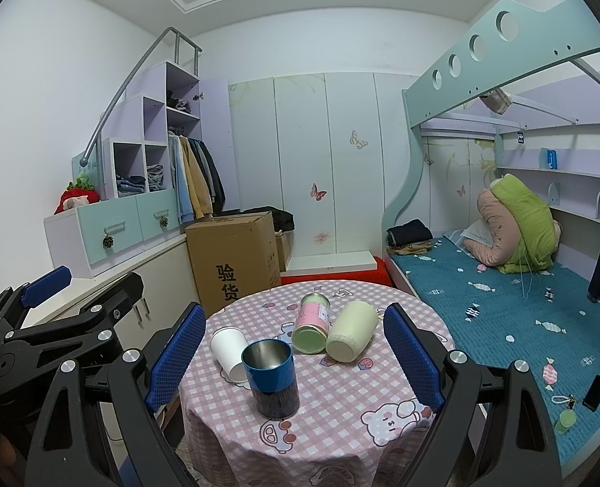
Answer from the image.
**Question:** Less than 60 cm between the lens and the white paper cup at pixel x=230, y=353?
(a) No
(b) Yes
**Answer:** (b)

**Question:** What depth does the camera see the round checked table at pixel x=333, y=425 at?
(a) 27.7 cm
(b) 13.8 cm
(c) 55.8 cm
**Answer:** (a)

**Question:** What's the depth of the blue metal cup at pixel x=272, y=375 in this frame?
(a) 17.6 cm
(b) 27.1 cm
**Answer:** (b)

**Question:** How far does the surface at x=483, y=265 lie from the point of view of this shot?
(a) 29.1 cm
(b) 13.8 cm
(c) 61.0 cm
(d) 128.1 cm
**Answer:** (d)

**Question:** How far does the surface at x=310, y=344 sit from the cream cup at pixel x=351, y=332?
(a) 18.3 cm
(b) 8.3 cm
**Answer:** (b)

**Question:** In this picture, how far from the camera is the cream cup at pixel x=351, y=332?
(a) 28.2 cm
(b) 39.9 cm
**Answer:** (b)

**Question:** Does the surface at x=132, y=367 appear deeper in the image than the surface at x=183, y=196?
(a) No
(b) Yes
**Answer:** (a)

